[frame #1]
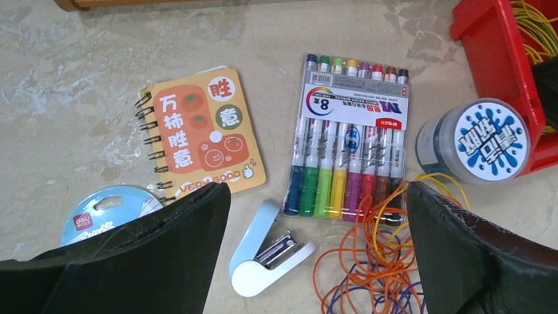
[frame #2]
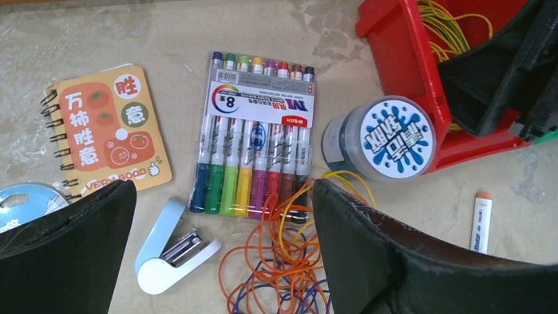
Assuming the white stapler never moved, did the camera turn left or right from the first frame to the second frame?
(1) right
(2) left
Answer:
(1) right
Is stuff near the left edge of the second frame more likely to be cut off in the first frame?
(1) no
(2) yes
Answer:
(1) no
